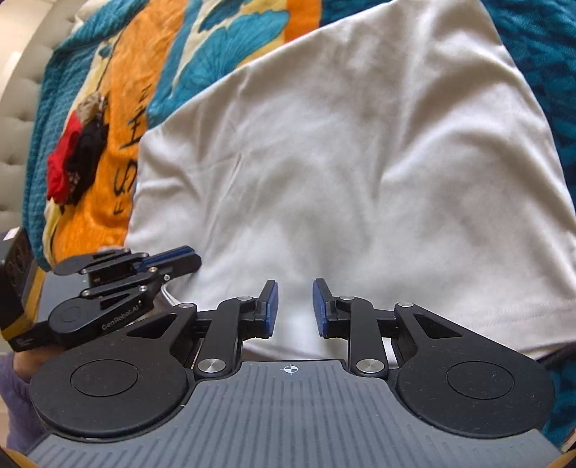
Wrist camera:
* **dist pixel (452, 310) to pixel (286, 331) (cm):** 10.2
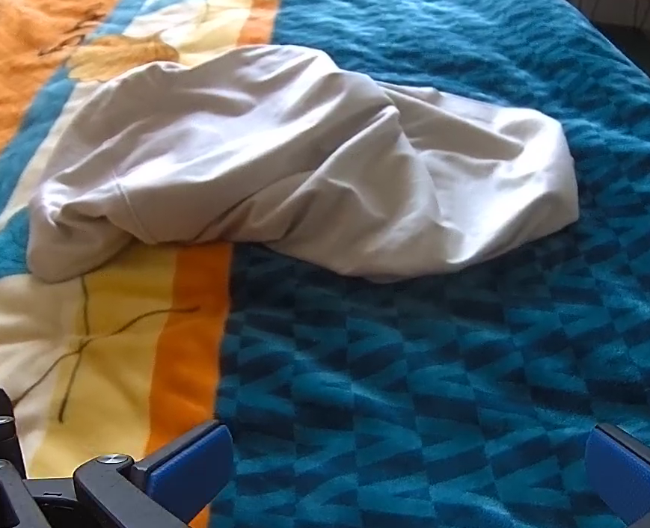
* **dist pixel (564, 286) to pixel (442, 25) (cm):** 45.6
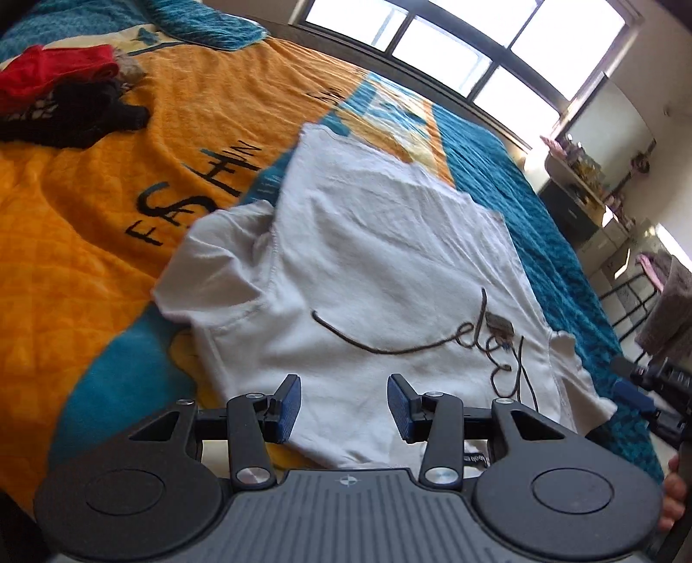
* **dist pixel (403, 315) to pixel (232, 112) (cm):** 43.3
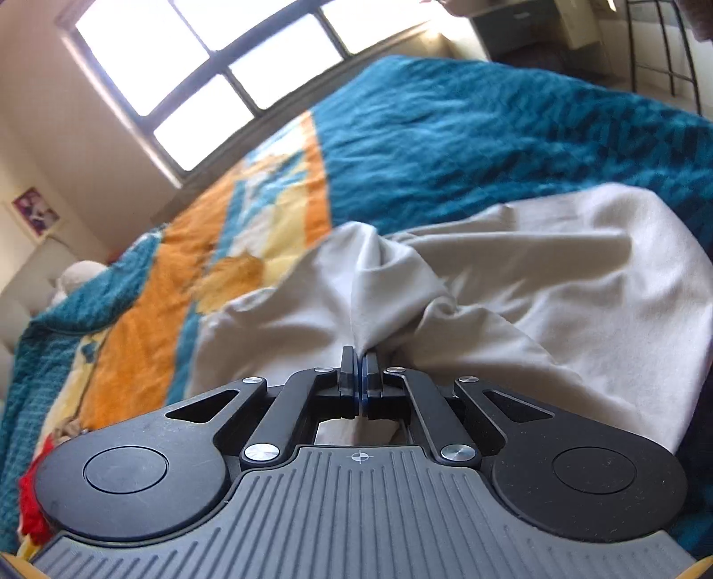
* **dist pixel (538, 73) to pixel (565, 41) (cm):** 157.5
